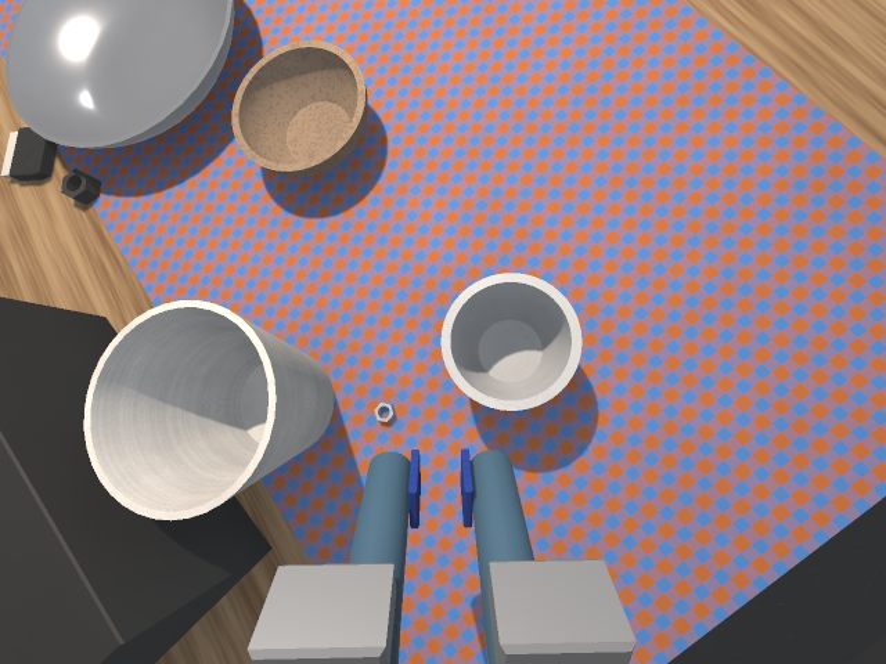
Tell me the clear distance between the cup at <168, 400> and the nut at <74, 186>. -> around 17.2 cm
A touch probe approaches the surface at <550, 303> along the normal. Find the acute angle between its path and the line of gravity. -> around 84 degrees
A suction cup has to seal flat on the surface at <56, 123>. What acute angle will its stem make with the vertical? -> around 51 degrees
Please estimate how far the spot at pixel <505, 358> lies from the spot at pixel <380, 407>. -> around 7.3 cm
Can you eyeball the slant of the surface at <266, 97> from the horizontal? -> around 62 degrees
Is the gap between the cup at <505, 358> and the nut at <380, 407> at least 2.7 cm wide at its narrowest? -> yes
